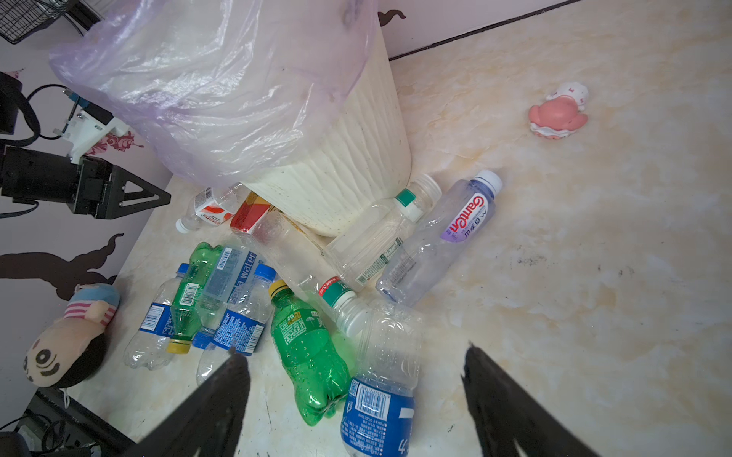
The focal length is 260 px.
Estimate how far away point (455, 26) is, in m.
0.517
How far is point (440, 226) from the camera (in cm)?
28.8
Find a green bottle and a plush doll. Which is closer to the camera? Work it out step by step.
Green bottle: at (309, 356), depth ≈ 28.1 cm
Plush doll: at (67, 336), depth ≈ 46.0 cm
Comparison: 28.1 < 46.0
Closer: green bottle
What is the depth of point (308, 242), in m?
0.352
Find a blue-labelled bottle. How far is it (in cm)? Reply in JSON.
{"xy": [381, 403], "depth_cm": 22.7}
